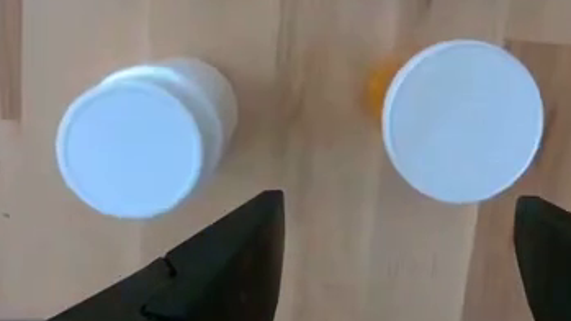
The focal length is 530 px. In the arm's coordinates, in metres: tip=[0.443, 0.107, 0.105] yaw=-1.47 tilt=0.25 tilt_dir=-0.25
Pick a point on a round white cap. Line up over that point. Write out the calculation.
Round white cap: at (463, 110)
Spot straight below the gripper: (365, 151)
Gap right in the picture ≈ 0.020 m
Gap up in the picture ≈ 0.021 m
Picture right, in the arm's axes = (cos(yaw), sin(yaw)) = (cos(-1.47), sin(-1.47)) = (0.101, -0.995)
Picture up, in the arm's axes = (-sin(yaw), cos(yaw)) = (0.995, 0.101)
Move = gap right × picture right + gap up × picture up = 0.020 × (0.101, -0.995) + 0.021 × (0.995, 0.101) = (0.023, -0.018) m
New position = tip + move = (0.443, 0.107) + (0.023, -0.018) = (0.466, 0.089) m
Distance to move = √(0.023² + (-0.018)²) = 0.029 m
Already lined up (within 0.02 m)? 0.029 ≥ 0.02, so no
